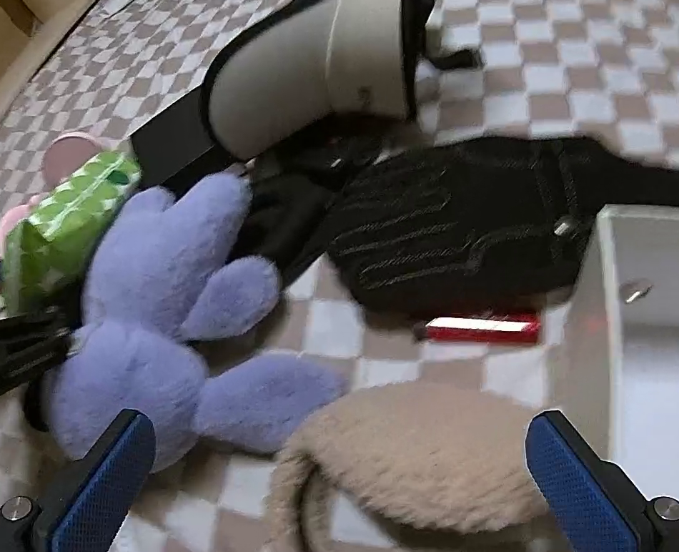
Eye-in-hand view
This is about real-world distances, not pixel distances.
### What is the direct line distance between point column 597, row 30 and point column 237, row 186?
Approx. 0.382 m

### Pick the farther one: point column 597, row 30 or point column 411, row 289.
Point column 597, row 30

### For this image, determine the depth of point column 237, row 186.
Approx. 0.290 m

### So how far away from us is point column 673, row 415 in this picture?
Approx. 0.194 m

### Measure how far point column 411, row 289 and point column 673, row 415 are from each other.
Approx. 0.180 m

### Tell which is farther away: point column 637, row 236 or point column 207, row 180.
Point column 207, row 180

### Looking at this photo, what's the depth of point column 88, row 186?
Approx. 0.301 m

